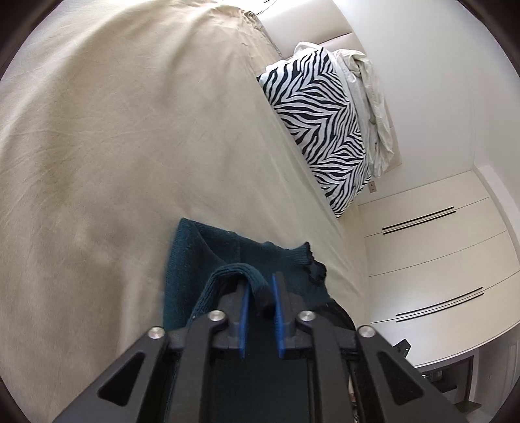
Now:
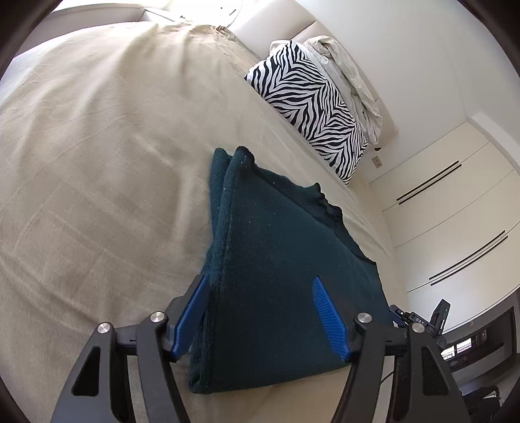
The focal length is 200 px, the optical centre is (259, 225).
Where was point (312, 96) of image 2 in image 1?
[328, 117]
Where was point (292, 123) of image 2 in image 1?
[298, 142]
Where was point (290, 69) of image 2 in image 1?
[312, 80]
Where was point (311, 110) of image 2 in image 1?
[323, 132]
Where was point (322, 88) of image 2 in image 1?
[341, 110]
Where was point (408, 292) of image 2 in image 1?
[372, 322]
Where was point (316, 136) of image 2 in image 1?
[320, 162]
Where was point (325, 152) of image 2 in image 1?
[325, 181]
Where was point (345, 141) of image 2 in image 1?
[349, 172]
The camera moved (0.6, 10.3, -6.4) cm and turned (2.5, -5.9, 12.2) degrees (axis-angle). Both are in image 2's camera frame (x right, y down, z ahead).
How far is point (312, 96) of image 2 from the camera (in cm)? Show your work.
In image 1: (328, 117)
Lens distortion: too large to triangulate
Estimated depth ≈ 57.9 cm
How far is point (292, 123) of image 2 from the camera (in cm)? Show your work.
In image 1: (298, 142)
Lens distortion: too large to triangulate
Estimated depth ≈ 62.7 cm
